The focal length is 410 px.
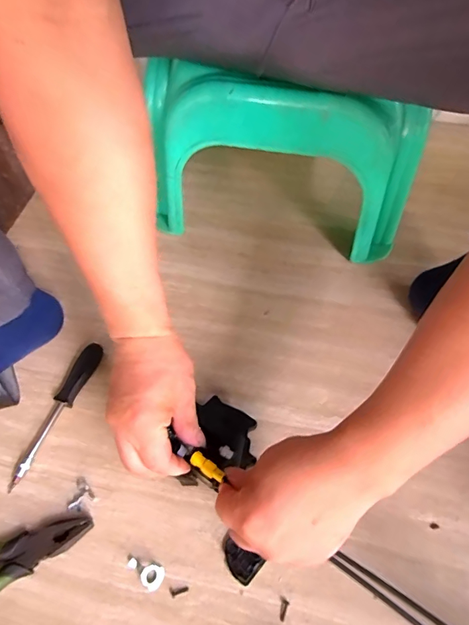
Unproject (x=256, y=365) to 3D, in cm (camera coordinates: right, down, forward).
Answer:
(2.6, 6.4, 49.2)

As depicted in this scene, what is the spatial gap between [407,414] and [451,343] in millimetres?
52

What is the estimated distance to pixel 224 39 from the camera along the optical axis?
332 millimetres

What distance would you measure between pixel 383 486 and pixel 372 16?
330 millimetres

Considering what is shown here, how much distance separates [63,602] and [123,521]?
7.9cm

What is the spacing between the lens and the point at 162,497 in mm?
414

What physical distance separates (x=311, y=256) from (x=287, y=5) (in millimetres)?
322

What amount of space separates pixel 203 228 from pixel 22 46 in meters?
0.395

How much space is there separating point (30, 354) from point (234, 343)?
248mm

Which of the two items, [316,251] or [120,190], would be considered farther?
[316,251]

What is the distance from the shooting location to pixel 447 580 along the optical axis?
378mm

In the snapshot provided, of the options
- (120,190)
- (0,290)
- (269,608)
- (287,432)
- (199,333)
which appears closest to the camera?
(120,190)

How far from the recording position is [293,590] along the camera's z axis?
1.226ft

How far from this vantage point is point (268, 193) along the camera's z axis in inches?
26.38

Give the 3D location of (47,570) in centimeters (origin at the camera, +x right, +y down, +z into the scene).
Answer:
(-17.3, 23.9, 37.6)

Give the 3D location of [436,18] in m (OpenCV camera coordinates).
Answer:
(0.135, -0.197, 0.272)

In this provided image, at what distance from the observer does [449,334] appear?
0.261 meters

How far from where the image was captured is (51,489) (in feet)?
1.373

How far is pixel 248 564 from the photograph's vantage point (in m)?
0.377

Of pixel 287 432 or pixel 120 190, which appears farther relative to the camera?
pixel 287 432

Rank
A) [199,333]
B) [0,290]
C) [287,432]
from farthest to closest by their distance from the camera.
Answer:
1. [199,333]
2. [287,432]
3. [0,290]

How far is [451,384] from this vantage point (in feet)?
0.818

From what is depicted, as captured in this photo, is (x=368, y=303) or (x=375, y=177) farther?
(x=368, y=303)
